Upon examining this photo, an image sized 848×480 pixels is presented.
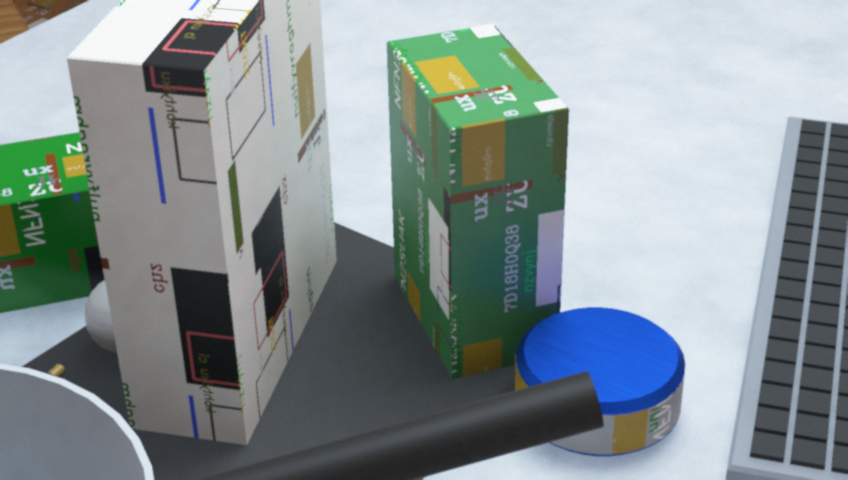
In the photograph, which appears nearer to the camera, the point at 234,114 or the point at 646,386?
the point at 234,114

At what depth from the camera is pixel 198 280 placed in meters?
0.67

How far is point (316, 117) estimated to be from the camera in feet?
2.56

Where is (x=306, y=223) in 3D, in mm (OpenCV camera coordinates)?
(-64, -9, 783)

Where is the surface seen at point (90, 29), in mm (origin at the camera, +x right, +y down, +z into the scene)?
(-262, -166, 1132)

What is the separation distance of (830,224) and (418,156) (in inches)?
10.60

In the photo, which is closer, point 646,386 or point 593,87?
point 646,386

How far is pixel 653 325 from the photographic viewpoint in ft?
2.43

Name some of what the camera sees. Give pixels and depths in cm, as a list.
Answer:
- box [475, 192]: 70.2 cm

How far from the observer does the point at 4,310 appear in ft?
2.69

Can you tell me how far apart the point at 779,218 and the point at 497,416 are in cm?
39.0

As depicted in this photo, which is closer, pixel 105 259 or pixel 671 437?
pixel 105 259

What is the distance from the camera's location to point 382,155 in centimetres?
96.1

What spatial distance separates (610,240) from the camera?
87.2 cm

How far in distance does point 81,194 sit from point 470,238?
22.8 cm

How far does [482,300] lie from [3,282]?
0.28 meters

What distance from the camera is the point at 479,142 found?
0.69 metres

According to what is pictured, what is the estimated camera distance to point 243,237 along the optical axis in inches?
26.79
